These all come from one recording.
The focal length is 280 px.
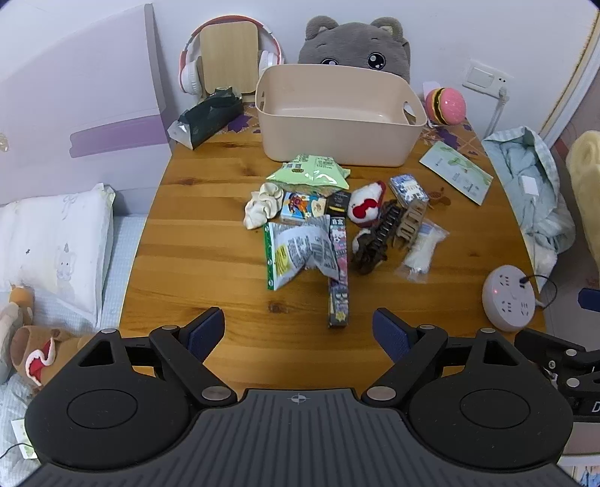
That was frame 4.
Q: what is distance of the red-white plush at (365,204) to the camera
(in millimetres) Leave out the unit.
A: 422
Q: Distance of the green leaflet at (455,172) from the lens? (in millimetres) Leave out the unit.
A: 506
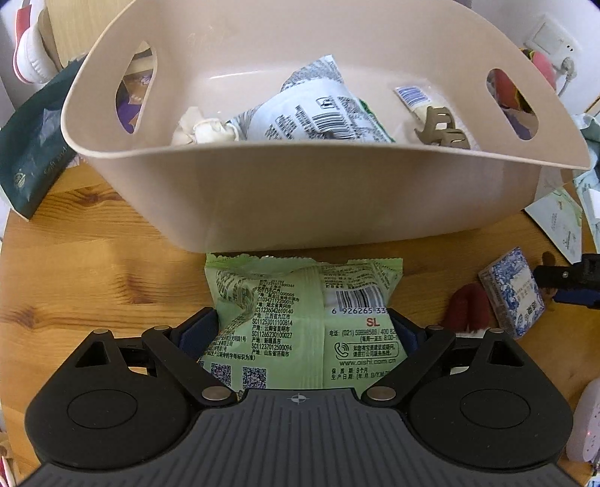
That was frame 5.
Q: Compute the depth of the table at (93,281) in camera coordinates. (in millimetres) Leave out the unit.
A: 165
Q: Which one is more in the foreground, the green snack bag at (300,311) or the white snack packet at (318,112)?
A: green snack bag
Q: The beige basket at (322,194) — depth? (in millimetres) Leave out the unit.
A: 99
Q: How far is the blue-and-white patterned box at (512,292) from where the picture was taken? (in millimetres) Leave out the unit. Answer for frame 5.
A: 173
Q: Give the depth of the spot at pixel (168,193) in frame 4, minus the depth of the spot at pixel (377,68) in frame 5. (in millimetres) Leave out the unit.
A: 215
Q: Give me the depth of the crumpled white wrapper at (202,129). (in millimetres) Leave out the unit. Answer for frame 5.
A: 154
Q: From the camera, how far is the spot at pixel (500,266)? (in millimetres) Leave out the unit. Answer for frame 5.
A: 181
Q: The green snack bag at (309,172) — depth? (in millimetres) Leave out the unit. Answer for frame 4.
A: 432
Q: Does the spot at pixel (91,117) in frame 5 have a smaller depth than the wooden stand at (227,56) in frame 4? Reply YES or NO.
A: YES
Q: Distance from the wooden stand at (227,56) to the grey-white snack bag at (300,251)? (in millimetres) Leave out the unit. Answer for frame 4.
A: 522
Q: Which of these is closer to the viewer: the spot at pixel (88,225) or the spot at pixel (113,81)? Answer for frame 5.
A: spot at pixel (113,81)
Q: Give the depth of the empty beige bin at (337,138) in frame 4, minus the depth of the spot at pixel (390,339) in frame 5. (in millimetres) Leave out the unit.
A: 353
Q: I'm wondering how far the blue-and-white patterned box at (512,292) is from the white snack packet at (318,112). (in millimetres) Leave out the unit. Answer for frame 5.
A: 194
